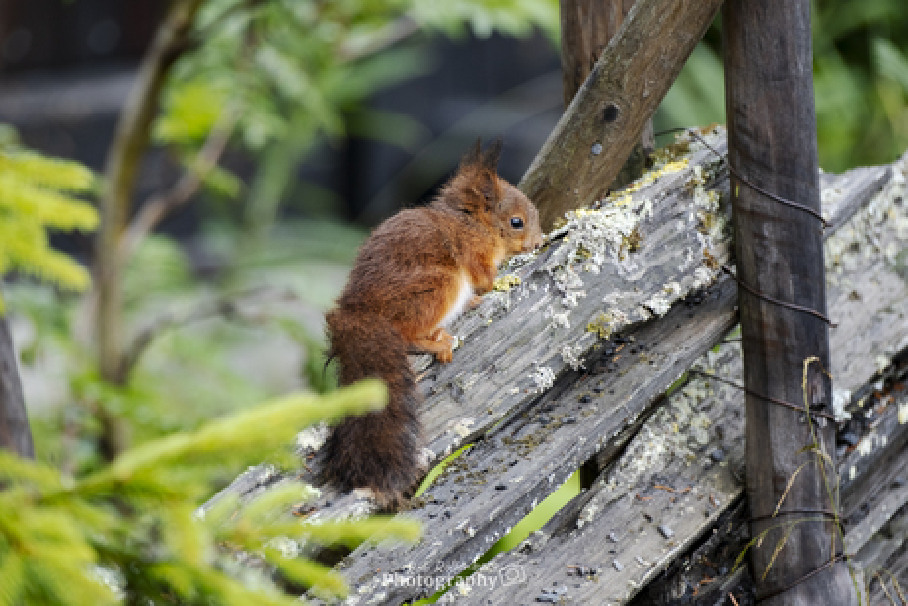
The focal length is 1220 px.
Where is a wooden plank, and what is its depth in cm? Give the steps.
Pixel: (581, 295)
Endpoints: (233, 492), (723, 172)
Size in the image = √((723 − 233)² + (492 − 172)²) = 585 px
Actual size ≈ 40.6 cm
Distance = focal length × actual size / size in the image = 1220 × 40.6 / 585 = 84.7 cm
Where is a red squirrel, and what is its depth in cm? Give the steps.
Pixel: (415, 314)
Endpoints: (344, 488), (498, 141)
Size in the image = √((498 − 344)² + (488 − 141)²) = 380 px
Actual size ≈ 27.5 cm
Distance = focal length × actual size / size in the image = 1220 × 27.5 / 380 = 88.3 cm
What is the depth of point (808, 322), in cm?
84.6
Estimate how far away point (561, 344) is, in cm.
83.6
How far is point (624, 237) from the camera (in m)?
0.855
